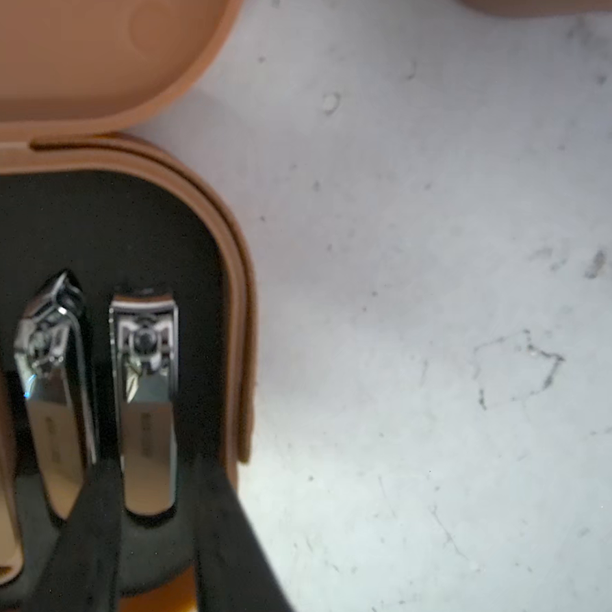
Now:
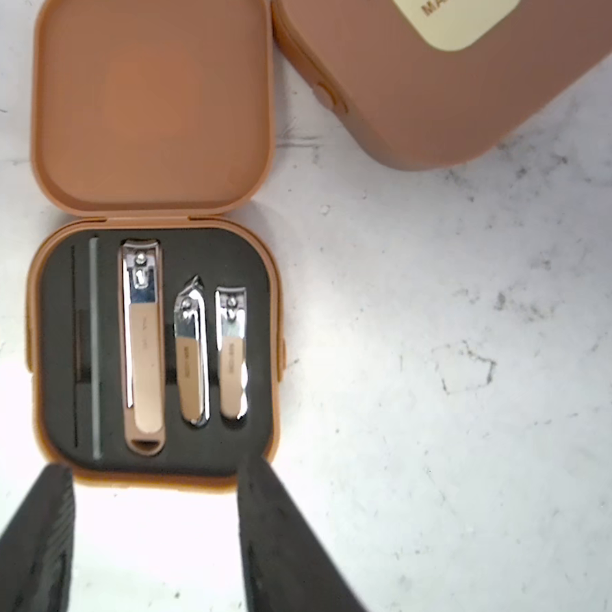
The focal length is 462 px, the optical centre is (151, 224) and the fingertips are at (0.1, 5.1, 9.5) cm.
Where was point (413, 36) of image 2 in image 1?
out of view
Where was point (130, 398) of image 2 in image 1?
out of view
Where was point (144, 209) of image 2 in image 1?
out of view
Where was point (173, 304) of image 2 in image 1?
[13, 336]
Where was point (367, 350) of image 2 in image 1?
[375, 357]
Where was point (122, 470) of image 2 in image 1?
out of view
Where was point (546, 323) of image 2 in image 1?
out of view
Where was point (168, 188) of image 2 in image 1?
out of view
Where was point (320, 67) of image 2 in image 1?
out of view
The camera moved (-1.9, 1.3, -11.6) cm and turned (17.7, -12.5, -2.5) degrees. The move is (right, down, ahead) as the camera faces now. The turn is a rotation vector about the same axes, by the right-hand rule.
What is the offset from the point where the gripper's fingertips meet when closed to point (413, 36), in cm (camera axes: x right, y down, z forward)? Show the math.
Same point in image 1: out of view, so can't triangulate
Depth by eye ≈ 17.2 cm
Right of the camera ≈ 9.8 cm
Down from the camera ≈ -6.5 cm
Offset = (right, down, depth) - fingertips = (9.8, -6.5, 17.2) - (0.1, 5.1, 9.5) = (9.7, -11.6, 7.7) cm
Between the fingers? no
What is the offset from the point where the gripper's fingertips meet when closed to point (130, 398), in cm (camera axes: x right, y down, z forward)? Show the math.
Same point in image 1: out of view, so can't triangulate
Depth by eye ≈ 19.9 cm
Right of the camera ≈ -0.9 cm
Down from the camera ≈ 7.0 cm
Offset = (right, down, depth) - fingertips = (-0.9, 7.0, 19.9) - (0.1, 5.1, 9.5) = (-1.0, 1.9, 10.4) cm
Between the fingers? no
